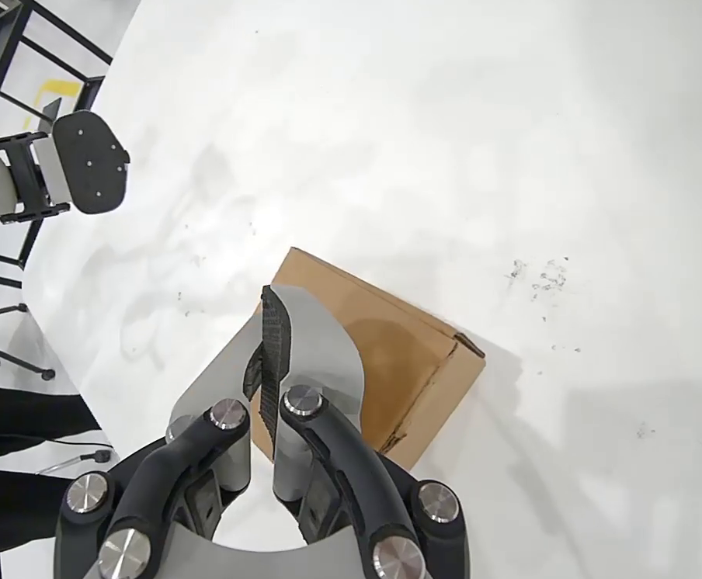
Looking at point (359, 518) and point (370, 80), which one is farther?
point (370, 80)

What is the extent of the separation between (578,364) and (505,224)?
0.251ft

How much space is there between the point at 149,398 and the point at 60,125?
0.224m

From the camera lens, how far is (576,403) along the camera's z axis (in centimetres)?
18.0

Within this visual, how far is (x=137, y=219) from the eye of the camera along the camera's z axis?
0.360m

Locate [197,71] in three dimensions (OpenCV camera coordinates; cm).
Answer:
(-16.2, -23.1, 37.0)

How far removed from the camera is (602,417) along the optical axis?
0.175 meters

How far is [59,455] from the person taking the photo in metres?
1.261

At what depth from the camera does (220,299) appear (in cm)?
28.6

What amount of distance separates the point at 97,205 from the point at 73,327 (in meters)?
0.257

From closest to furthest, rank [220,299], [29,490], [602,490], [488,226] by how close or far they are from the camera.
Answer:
[602,490]
[488,226]
[220,299]
[29,490]

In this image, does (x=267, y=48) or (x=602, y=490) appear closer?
(x=602, y=490)

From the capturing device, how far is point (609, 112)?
0.662 feet

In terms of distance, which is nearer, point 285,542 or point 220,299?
point 285,542

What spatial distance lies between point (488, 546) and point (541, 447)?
0.174 ft

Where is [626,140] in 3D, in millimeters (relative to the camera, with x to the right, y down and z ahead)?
(130, -71, 196)

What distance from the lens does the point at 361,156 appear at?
10.20 inches

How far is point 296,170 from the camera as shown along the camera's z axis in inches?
11.06

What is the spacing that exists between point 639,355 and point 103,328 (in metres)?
0.421

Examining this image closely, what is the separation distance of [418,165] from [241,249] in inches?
5.67

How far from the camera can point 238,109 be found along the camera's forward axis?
1.071ft

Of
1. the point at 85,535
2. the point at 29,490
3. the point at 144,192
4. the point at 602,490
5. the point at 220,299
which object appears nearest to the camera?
the point at 85,535

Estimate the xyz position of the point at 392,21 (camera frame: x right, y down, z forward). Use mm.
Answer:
(28, -191, 273)
